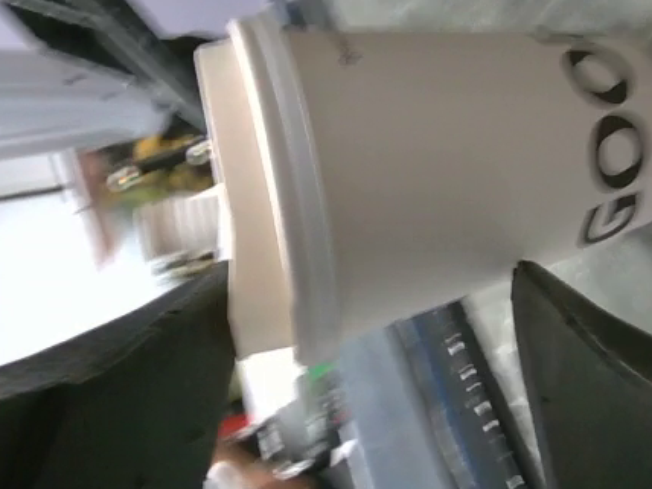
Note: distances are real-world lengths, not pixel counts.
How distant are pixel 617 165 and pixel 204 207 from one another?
0.867 meters

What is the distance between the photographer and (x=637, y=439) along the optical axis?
0.230 feet

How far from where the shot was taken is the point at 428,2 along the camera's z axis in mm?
292

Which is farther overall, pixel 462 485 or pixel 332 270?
pixel 462 485

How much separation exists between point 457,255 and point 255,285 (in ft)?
0.142

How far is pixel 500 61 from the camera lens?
13.3cm

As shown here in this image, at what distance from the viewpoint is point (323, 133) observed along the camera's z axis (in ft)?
0.381

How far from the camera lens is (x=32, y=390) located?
0.074 m

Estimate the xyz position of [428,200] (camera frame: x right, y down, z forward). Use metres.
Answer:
(0.021, -0.009, 0.120)

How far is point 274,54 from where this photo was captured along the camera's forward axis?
0.120 metres

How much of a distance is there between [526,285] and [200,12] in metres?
0.765

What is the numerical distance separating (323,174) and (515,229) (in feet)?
0.154

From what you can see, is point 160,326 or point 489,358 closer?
point 160,326

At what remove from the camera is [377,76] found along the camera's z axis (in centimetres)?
12.3

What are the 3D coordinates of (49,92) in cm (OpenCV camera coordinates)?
(-20.3, -11.4, 46.1)

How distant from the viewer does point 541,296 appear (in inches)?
4.68

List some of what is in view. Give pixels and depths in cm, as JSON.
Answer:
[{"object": "cup", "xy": [434, 156], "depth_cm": 12.0}]

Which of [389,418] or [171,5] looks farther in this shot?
[171,5]
